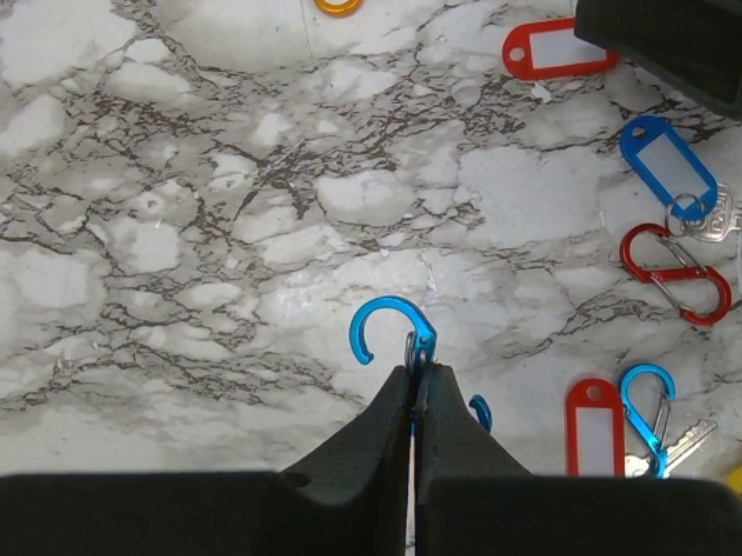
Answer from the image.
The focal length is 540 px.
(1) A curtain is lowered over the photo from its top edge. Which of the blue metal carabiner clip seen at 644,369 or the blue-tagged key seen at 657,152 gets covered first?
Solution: The blue-tagged key.
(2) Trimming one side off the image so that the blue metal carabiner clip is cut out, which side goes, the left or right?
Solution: Right.
